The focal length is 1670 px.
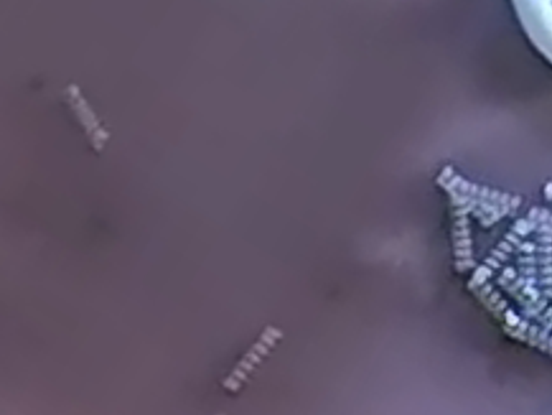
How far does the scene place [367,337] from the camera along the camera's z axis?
0.255 metres

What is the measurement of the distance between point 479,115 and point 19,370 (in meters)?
0.082

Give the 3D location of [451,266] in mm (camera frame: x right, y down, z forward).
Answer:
(27, 9, 257)

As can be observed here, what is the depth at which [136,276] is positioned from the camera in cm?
25.9

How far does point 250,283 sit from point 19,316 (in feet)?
0.119

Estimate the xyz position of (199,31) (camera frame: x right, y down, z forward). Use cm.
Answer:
(-1.2, -2.8, 26.7)

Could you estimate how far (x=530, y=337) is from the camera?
25.3cm

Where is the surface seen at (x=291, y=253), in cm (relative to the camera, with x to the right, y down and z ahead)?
(0.2, 0.7, 25.8)

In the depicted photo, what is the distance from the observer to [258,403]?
0.253m

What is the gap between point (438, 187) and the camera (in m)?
0.260

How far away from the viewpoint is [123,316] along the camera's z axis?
258 millimetres

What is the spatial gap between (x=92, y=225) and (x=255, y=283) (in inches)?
1.08

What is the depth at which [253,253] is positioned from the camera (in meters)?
0.258

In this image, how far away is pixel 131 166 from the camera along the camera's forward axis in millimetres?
262

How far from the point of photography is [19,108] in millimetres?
265
